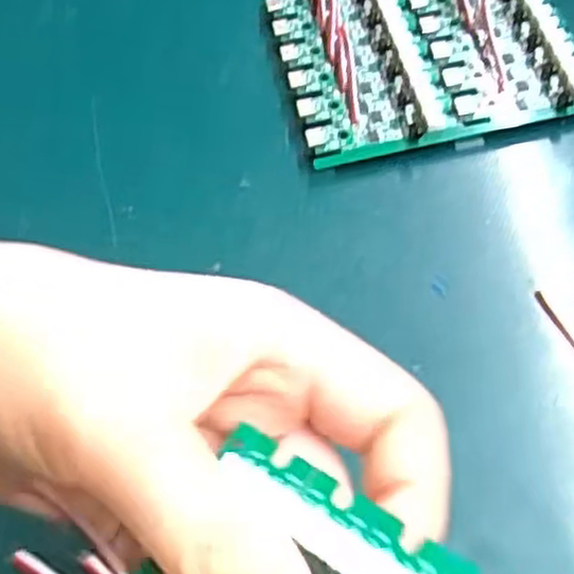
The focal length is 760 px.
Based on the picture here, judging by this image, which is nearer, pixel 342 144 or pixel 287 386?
pixel 287 386

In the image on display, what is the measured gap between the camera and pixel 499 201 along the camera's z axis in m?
0.298

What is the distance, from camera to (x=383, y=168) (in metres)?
0.308

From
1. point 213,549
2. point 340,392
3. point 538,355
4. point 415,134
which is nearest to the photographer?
point 213,549

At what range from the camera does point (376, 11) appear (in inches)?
12.97

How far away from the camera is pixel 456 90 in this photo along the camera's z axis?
311mm

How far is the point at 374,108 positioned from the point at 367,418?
17.4 centimetres

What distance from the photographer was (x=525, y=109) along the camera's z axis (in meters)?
0.305

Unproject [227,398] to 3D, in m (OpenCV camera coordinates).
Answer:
(-0.014, 0.025, 0.177)

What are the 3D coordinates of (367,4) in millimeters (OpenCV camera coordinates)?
(36, -127, 333)

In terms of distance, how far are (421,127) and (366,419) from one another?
0.161 metres

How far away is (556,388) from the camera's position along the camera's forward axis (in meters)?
0.262

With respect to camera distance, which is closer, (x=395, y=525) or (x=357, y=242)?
(x=395, y=525)

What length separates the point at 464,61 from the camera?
318mm

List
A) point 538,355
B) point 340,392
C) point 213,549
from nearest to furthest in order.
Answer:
1. point 213,549
2. point 340,392
3. point 538,355

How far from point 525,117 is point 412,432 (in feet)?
0.597

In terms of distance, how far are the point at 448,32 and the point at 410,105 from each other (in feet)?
0.155

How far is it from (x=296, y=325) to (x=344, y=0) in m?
0.213

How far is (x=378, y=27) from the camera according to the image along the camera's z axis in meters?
0.325

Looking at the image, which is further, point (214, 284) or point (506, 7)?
point (506, 7)

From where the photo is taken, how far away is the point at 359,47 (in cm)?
32.6

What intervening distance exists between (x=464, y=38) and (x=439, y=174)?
6.5cm

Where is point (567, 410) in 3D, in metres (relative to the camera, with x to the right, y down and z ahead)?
(0.094, 0.041, 0.257)
